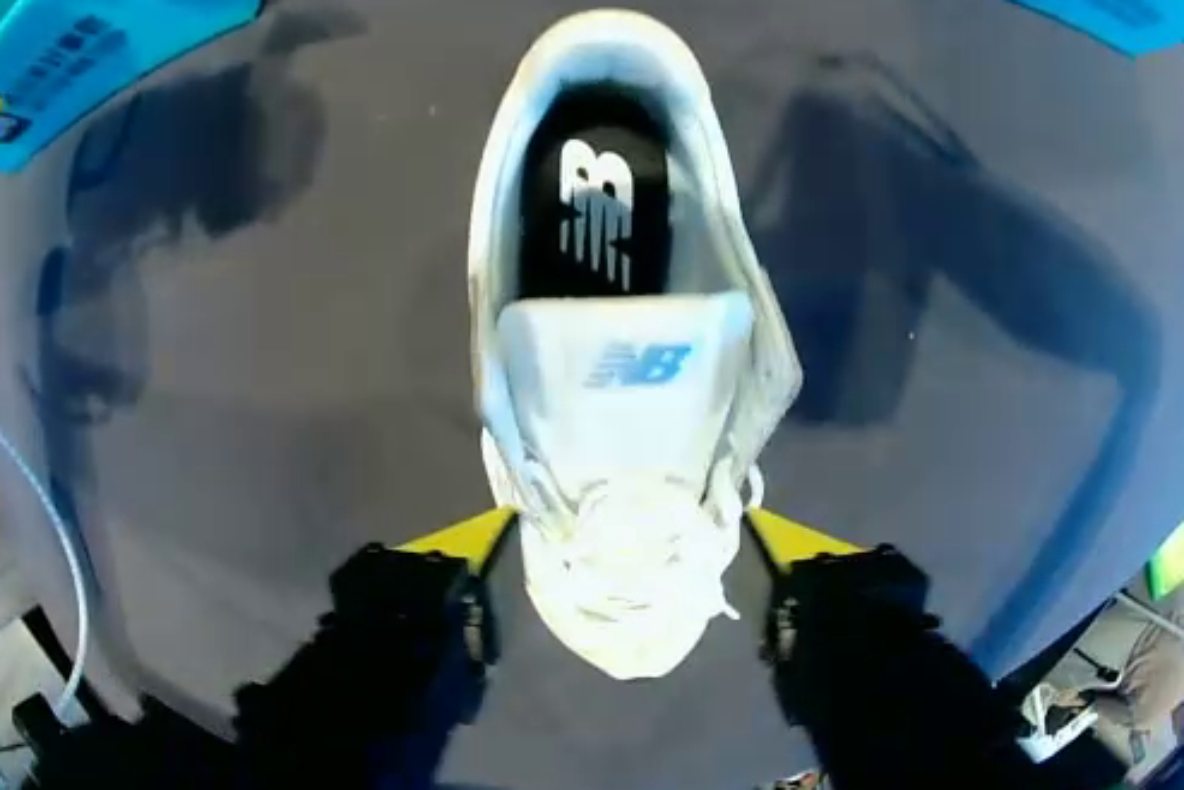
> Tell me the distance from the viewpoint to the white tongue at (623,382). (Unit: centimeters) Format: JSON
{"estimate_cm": 12.6}
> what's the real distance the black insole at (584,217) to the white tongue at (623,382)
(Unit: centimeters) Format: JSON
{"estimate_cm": 8.7}
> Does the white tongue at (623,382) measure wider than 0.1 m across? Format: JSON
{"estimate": false}
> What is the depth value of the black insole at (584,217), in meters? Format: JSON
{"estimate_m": 0.190}
